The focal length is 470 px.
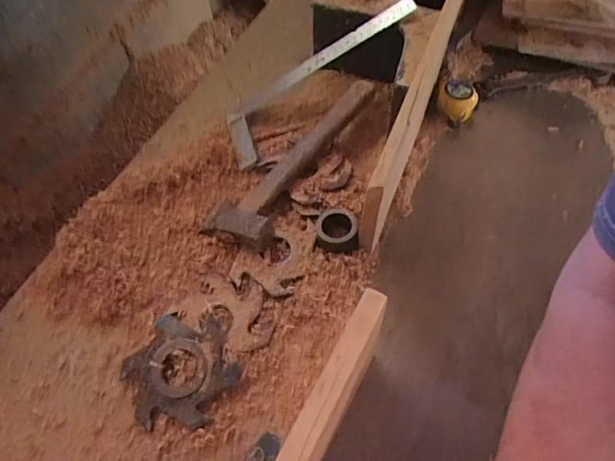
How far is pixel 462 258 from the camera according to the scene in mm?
550

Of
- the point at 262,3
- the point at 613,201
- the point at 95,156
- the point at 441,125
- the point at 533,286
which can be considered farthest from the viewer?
the point at 262,3

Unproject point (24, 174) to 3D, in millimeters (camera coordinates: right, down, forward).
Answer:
(-665, -132, 1102)

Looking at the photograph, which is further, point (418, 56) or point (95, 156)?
point (95, 156)

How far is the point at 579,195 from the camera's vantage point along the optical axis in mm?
598

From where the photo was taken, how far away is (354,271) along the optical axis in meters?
0.526

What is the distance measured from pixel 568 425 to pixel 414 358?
0.179 meters

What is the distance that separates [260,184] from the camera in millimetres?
588

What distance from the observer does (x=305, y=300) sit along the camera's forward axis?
1.658 feet

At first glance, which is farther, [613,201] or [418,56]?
[418,56]

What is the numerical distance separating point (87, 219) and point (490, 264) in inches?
18.45

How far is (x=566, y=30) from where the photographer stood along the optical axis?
69.2 centimetres

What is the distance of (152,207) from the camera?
588mm

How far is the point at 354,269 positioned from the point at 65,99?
40.37 inches

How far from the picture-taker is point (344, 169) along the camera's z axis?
23.56 inches

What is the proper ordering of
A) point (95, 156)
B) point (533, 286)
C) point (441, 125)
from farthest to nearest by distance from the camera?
1. point (95, 156)
2. point (441, 125)
3. point (533, 286)

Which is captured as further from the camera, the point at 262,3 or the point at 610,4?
the point at 262,3

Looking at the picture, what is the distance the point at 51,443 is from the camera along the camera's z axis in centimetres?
43.3

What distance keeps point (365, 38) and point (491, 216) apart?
284 mm

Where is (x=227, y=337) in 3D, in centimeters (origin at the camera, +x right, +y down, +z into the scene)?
(-8.1, 10.8, 47.6)

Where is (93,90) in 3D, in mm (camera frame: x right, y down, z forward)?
(-574, -374, 1258)

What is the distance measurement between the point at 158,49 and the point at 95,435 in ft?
4.140

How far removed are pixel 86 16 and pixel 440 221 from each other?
1.103m
